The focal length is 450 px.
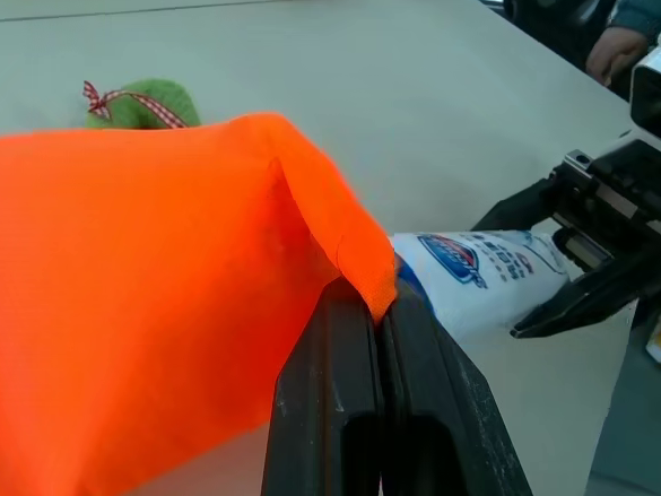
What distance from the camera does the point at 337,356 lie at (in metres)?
0.066

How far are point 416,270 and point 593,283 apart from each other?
0.103 m

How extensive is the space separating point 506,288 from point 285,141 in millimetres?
100

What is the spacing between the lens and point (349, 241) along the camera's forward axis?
0.081 metres

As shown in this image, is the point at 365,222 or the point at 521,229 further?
the point at 521,229

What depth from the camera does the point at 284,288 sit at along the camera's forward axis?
103mm

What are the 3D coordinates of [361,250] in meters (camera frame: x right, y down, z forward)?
(0.005, 0.000, 0.080)

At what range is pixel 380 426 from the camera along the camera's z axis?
6.1 cm

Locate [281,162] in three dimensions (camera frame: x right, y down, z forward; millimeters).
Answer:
(-10, -18, 95)

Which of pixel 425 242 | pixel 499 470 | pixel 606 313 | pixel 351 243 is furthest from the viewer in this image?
pixel 606 313

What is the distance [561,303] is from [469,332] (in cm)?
5.5

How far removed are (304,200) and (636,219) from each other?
0.168 metres

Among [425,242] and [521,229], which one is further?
[521,229]

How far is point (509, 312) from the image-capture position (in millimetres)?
159

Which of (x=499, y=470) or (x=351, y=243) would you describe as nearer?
(x=499, y=470)

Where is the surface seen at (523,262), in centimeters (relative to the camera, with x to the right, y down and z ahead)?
(7.2, 0.6, 16.7)

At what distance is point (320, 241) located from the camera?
0.084 m

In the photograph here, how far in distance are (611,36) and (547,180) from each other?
81.1 cm

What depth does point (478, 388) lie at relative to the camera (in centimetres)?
6.5

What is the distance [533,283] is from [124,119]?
203 mm

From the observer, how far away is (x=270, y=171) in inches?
3.88

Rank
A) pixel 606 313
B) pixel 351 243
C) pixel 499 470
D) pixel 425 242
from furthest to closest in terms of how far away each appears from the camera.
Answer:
pixel 606 313 → pixel 425 242 → pixel 351 243 → pixel 499 470

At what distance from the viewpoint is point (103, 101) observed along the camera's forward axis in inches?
8.70
